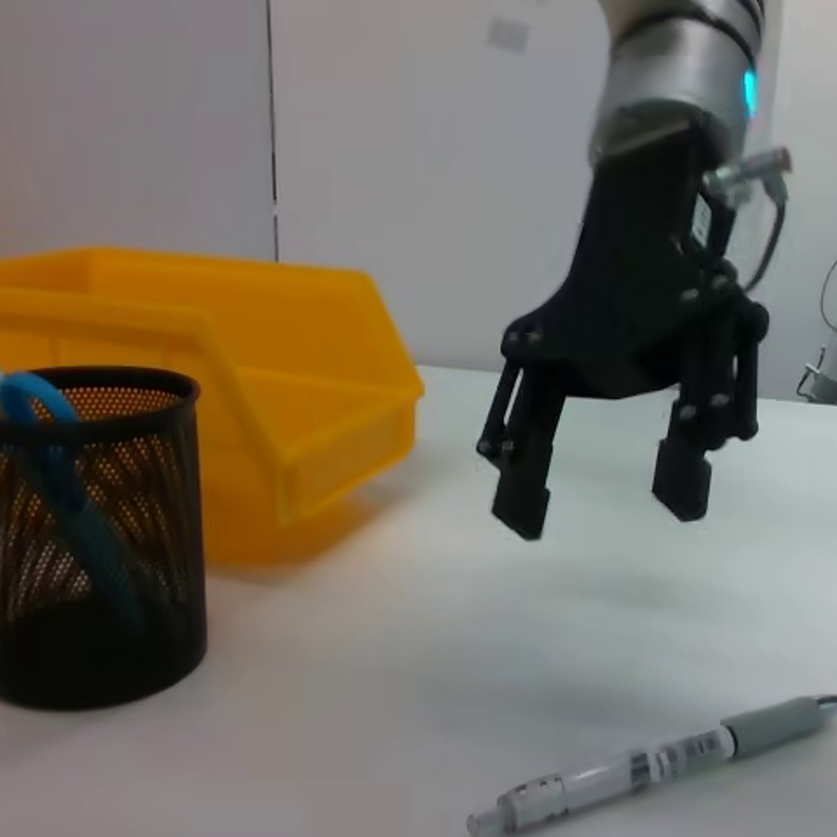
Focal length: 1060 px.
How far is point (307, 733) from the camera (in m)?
0.36
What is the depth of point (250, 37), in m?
0.84
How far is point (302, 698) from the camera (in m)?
0.39
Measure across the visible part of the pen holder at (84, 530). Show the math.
Actual span ≈ 12.9 cm
Opposite edges: (79, 368), (90, 706)
Span in pixels = √((90 − 79)² + (706 − 368)²) = 338 px
